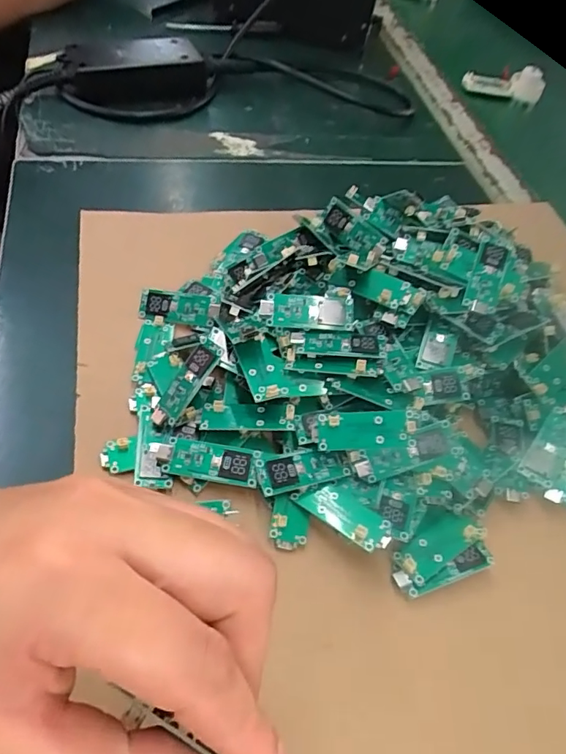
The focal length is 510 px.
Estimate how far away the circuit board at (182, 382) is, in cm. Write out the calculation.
Opposite edges: (214, 343), (157, 426)
Actual size ≈ 5.4 cm
Size in pixels = √((214 − 157)² + (426 − 343)²) = 101 px
Distance = focal length × actual size / size in pixels = 510 × 5.4 / 101 = 27.3 cm
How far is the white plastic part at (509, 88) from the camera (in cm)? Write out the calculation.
Opposite edges: (467, 71), (544, 90)
Actual size ≈ 9.3 cm
Size in pixels = √((544 − 467)² + (90 − 71)²) = 79 px
Distance = focal length × actual size / size in pixels = 510 × 9.3 / 79 = 60.0 cm
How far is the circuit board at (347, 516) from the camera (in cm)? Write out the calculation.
Opposite edges: (305, 491), (387, 546)
Actual size ≈ 4.8 cm
Size in pixels = √((387 − 305)² + (546 − 491)²) = 99 px
Distance = focal length × actual size / size in pixels = 510 × 4.8 / 99 = 24.7 cm
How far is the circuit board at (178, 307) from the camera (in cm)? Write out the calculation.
Opposite edges: (140, 302), (217, 314)
Actual size ≈ 4.8 cm
Size in pixels = √((217 − 140)² + (314 − 302)²) = 78 px
Distance = focal length × actual size / size in pixels = 510 × 4.8 / 78 = 31.4 cm
